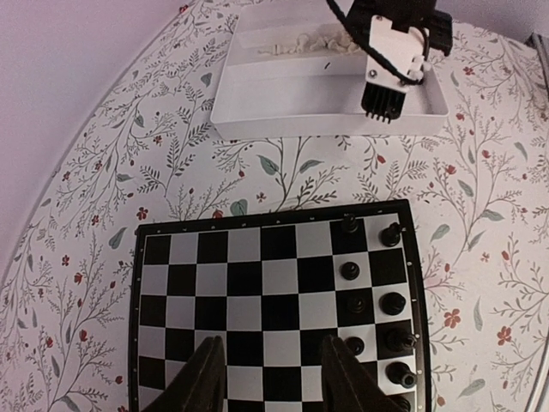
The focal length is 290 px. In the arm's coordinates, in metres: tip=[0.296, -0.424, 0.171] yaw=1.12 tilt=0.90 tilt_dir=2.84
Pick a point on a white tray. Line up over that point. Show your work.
White tray: pixel (286, 94)
Spot straight below the gripper: (305, 338)
Gap right in the image ≈ -0.011 m
Gap up in the image ≈ 0.276 m
Image right, in the arm's axes = (cos(yaw), sin(yaw)) = (cos(1.12), sin(1.12)) = (0.436, 0.900)
Image up, in the arm's axes = (-sin(yaw), cos(yaw)) = (-0.900, 0.436)
Move = gap right · image right + gap up · image up = -0.011 · (0.436, 0.900) + 0.276 · (-0.900, 0.436) = (-0.253, 0.110) m
Goal = tip + move = (0.296, -0.424) + (-0.253, 0.110) = (0.043, -0.314) m
Length of the move = √((-0.253)² + 0.110²) = 0.276 m
Lined up before moving (within 0.02 m)? 0.276 ≥ 0.02, so no
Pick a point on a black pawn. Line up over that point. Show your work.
Black pawn: pixel (389, 236)
Spot straight below the gripper: (305, 338)
Gap right in the image ≈ 0.077 m
Gap up in the image ≈ 0.082 m
Image right, in the arm's axes = (cos(yaw), sin(yaw)) = (cos(1.12), sin(1.12)) = (0.436, 0.900)
Image up, in the arm's axes = (-sin(yaw), cos(yaw)) = (-0.900, 0.436)
Move = gap right · image right + gap up · image up = 0.077 · (0.436, 0.900) + 0.082 · (-0.900, 0.436) = (-0.040, 0.105) m
Goal = tip + move = (0.296, -0.424) + (-0.040, 0.105) = (0.256, -0.319) m
Length of the move = √((-0.040)² + 0.105²) = 0.112 m
Lined up before moving (within 0.02 m)? 0.112 ≥ 0.02, so no
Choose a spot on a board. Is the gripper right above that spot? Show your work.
Board: pixel (256, 281)
Spot straight below the gripper: (305, 338)
Gap right in the image ≈ -0.043 m
Gap up in the image ≈ 0.052 m
Image right, in the arm's axes = (cos(yaw), sin(yaw)) = (cos(1.12), sin(1.12)) = (0.436, 0.900)
Image up, in the arm's axes = (-sin(yaw), cos(yaw)) = (-0.900, 0.436)
Move = gap right · image right + gap up · image up = -0.043 · (0.436, 0.900) + 0.052 · (-0.900, 0.436) = (-0.066, -0.016) m
Goal = tip + move = (0.296, -0.424) + (-0.066, -0.016) = (0.230, -0.440) m
Length of the move = √((-0.066)² + (-0.016)²) = 0.068 m
Lined up (within 0.02 m)? 0.068 ≥ 0.02, so no
